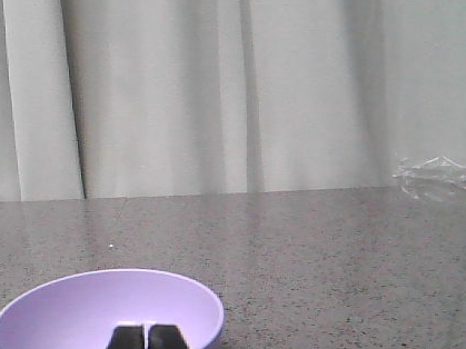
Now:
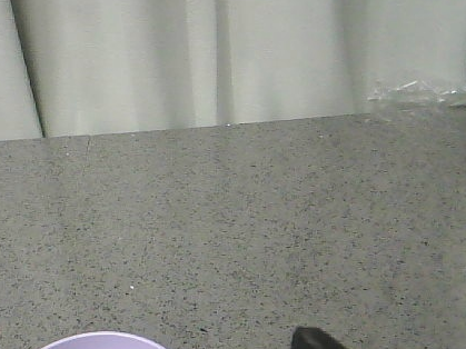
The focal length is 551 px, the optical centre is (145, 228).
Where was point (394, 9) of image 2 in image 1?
[409, 93]
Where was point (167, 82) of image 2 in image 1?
[201, 152]
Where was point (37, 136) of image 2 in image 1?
[79, 197]
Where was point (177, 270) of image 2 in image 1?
[204, 275]
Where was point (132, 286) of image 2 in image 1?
hidden
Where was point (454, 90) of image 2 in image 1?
out of view
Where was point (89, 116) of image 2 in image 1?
[128, 183]
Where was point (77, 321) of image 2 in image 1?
hidden
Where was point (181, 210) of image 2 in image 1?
[210, 240]
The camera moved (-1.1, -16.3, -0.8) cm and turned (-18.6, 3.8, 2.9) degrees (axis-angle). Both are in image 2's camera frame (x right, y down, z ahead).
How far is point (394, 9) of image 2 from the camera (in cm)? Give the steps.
In image 1: (409, 93)
Lens distortion: small
With the camera's turn undone = (409, 93) rotated by (18.6, -3.8, -2.9) degrees = (388, -128)
Shift in y = -128 - 9 = -137 px
Pixels from centre = -128 - 228 = -356 px
Depth = (focal length * move down - pixels from centre * move ahead) / shift = (551 * (-16.3) - (-356) * (-0.8)) / (-137) = (-8981.3 - 284.8) / (-137) = -9266.1 / (-137) = 67.6 cm
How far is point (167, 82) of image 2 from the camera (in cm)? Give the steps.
In image 1: (201, 152)
Lens distortion: small
With the camera's turn undone = (201, 152) rotated by (18.6, -3.8, -2.9) degrees = (159, -47)
Shift in y = -47 - 82 = -129 px
Pixels from centre = -47 - 228 = -275 px
Depth = (focal length * move down - pixels from centre * move ahead) / shift = (551 * (-16.3) - (-275) * (-0.8)) / (-129) = (-8981.3 - 220) / (-129) = -9201.3 / (-129) = 71.3 cm
